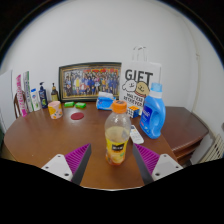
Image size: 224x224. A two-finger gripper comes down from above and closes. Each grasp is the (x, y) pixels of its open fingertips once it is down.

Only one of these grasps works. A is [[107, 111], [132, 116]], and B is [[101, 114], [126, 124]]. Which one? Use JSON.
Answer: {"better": "A", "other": "slips"}

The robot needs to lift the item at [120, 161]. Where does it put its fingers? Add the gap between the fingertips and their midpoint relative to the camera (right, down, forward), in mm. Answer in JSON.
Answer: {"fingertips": [[105, 116], [132, 118]], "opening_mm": 60, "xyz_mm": [14, 13, 195]}

